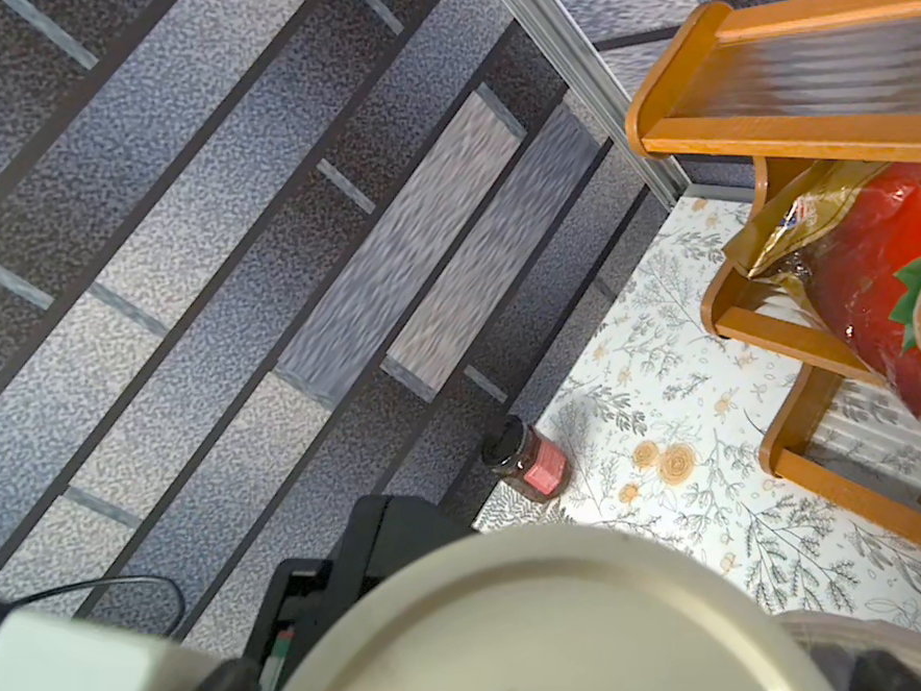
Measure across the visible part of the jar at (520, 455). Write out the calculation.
Actual size ≈ 8.6 cm
Edge pixels: (494, 435), (563, 487)
Size in the image = √((563 − 494)² + (487 − 435)²) = 86 px
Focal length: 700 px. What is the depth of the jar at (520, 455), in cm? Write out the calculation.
Depth = focal length × actual size / size in the image = 700 × 8.6 / 86 = 70.0 cm
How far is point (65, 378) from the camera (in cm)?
59.4
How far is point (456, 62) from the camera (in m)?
0.742
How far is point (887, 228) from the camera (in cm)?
38.0
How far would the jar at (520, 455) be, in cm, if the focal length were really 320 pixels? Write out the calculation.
Depth = focal length × actual size / size in the image = 320 × 8.6 / 86 = 32.0 cm
